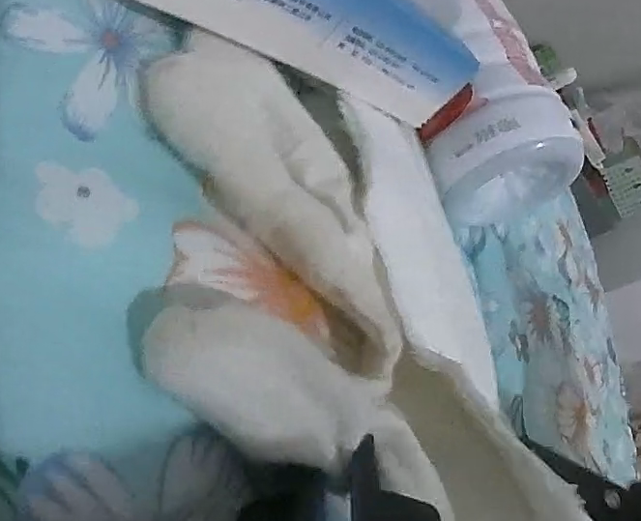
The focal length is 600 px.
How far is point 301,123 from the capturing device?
0.14 m

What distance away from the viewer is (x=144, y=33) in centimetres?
12.7

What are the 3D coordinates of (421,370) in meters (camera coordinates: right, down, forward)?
(0.023, 0.025, 0.134)

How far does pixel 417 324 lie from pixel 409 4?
8.5 centimetres

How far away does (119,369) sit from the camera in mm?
89

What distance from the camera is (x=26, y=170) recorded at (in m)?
0.09

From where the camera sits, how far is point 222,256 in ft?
0.39

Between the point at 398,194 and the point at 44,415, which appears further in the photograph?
the point at 398,194

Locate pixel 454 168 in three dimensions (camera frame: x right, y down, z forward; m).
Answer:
(0.046, -0.032, 0.200)

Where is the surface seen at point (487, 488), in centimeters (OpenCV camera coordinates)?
(3.9, 5.3, 12.8)

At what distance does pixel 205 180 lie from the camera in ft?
0.41

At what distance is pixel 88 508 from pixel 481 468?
0.294ft

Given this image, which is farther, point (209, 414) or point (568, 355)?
point (568, 355)

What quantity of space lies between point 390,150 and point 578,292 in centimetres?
27.2

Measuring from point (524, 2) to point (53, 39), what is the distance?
1.19 meters

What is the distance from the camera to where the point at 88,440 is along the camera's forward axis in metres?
0.08

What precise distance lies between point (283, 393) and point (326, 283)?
3.6 centimetres

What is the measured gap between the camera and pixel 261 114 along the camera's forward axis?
131 mm

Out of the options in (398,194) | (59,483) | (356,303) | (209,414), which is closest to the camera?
(59,483)

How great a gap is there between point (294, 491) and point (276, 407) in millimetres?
15

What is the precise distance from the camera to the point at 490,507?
0.418 feet

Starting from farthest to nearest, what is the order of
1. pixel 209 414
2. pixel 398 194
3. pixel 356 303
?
pixel 398 194 > pixel 356 303 > pixel 209 414

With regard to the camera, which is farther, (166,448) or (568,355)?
(568,355)
